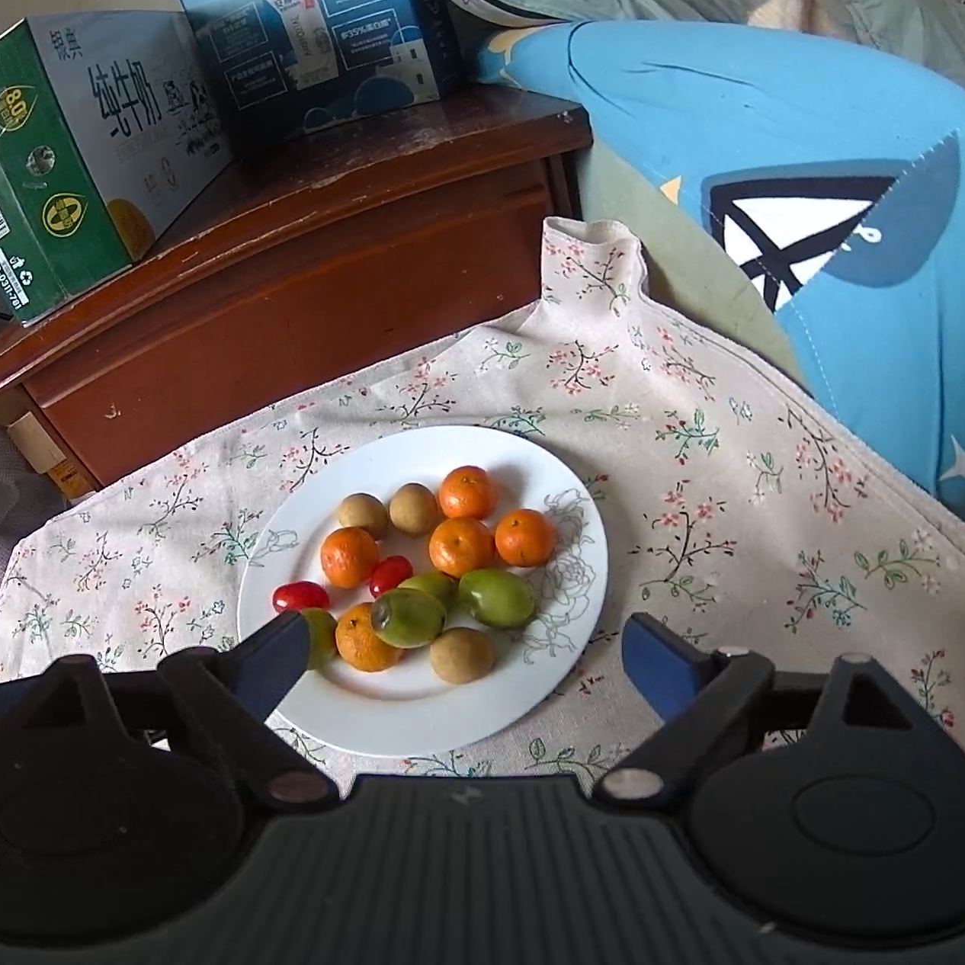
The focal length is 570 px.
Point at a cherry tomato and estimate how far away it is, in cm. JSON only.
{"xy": [394, 571], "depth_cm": 29.0}
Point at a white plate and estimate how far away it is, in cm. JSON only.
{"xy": [398, 712], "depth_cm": 24.5}
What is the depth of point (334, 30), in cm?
39.4
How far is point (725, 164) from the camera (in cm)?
20.1
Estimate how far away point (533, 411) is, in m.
0.374
